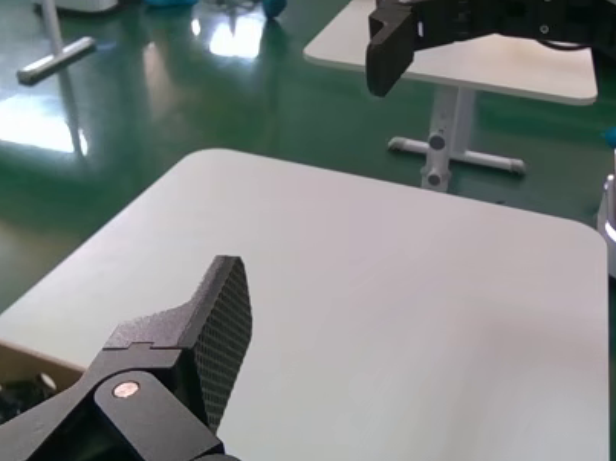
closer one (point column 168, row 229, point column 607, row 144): Point column 168, row 229.
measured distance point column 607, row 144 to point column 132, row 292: 84.1 inches.
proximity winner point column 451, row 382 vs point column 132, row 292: Point column 451, row 382.
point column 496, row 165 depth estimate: 85.1 inches.
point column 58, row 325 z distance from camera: 26.6 inches.
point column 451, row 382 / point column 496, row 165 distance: 65.8 inches.
